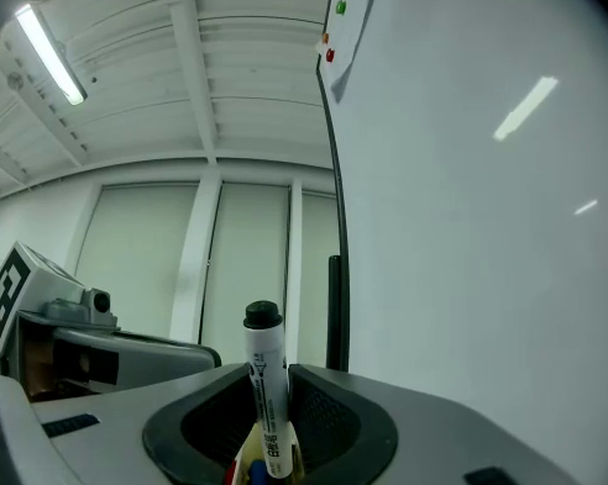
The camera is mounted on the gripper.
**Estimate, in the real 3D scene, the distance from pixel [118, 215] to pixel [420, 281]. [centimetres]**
269.1

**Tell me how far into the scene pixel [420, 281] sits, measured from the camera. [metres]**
0.116

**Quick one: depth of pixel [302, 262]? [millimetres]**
1917

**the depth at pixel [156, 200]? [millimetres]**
1740

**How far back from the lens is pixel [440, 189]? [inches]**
4.2

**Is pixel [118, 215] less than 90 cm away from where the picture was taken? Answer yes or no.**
no

